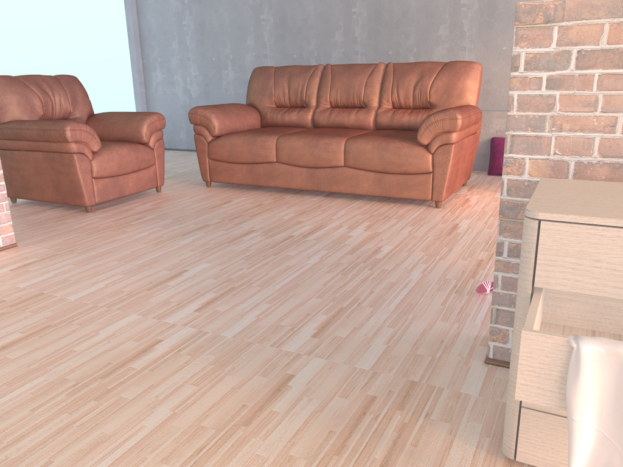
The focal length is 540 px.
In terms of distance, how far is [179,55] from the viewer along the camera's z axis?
20.8 ft

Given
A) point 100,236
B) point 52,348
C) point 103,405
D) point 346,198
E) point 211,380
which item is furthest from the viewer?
point 346,198

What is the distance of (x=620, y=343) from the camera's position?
0.89 metres

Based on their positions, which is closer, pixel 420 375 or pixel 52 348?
pixel 420 375

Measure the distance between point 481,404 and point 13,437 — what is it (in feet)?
4.09

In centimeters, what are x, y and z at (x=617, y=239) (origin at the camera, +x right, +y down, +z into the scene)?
(58, 1, 103)

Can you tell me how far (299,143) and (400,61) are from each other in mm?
1854

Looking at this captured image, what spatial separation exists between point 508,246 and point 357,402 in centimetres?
63

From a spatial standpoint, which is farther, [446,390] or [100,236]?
[100,236]

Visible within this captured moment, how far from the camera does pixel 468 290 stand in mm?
2272

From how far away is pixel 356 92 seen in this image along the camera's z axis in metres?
4.39

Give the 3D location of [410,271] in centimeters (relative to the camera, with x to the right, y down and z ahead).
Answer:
(46, 18, 250)

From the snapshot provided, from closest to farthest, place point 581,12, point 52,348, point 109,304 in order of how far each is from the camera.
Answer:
point 581,12, point 52,348, point 109,304

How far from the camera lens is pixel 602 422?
36.2 inches

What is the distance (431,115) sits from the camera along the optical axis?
348 cm

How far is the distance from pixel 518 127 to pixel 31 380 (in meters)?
1.62

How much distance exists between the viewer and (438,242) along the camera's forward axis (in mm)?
2917

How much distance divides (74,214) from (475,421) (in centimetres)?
309

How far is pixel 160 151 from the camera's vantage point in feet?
13.9

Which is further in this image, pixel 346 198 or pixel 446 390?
pixel 346 198

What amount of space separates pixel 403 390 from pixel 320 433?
0.31m

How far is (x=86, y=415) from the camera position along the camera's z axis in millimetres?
1481

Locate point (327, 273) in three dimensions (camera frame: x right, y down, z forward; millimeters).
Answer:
(72, 185, 2498)
